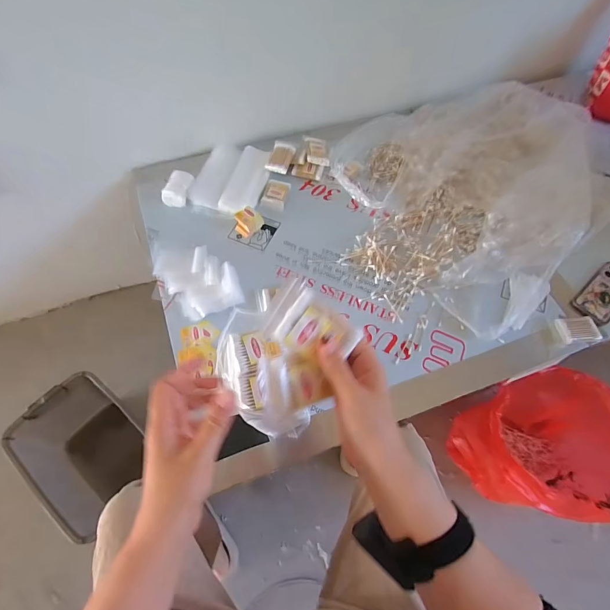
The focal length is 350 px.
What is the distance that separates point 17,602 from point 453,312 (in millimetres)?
1307

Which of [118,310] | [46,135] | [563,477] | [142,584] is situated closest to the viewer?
[142,584]

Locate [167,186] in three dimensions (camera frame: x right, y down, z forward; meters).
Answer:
(-0.318, -0.272, 0.826)

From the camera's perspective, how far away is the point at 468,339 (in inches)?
27.41

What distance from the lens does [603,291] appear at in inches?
29.24

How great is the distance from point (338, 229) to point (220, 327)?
15.39 inches

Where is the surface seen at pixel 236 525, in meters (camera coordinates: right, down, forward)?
(-0.183, 0.594, 0.906)

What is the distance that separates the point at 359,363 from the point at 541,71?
1.36m

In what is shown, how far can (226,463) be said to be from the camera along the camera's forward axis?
587mm

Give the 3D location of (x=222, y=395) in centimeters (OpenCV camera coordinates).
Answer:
(-7.0, 7.8, 29.5)

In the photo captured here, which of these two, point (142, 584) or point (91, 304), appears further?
point (91, 304)

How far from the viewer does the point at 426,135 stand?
35.81 inches

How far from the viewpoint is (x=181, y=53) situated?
31.77 inches

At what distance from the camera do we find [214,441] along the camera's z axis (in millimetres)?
286

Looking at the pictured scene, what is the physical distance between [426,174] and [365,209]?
17.0 cm

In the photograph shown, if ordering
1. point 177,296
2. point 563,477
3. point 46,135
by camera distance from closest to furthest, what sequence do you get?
point 177,296 → point 46,135 → point 563,477

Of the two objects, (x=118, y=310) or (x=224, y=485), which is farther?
(x=118, y=310)

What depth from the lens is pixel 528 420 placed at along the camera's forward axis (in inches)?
41.08

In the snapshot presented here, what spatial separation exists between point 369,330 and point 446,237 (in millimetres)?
290

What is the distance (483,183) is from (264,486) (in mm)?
982

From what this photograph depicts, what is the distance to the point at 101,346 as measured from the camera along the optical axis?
116.1 centimetres

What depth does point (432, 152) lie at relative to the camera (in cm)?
87.4
